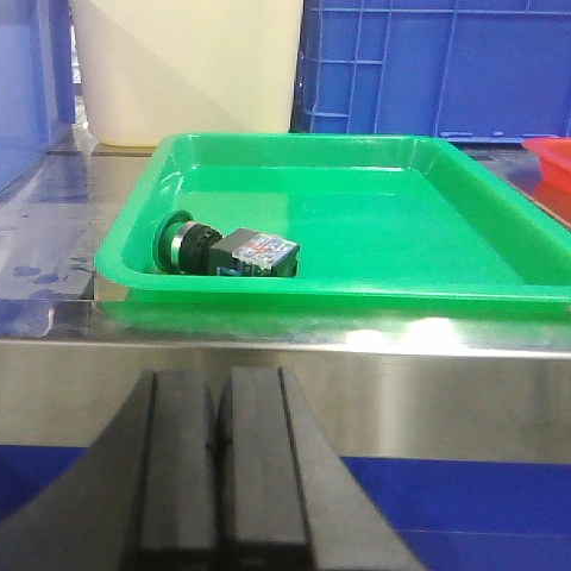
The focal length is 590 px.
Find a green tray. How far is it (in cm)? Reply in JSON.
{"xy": [400, 220], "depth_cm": 43.2}
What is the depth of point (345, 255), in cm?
38.0
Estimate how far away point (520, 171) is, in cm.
55.4
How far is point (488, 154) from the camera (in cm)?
61.4
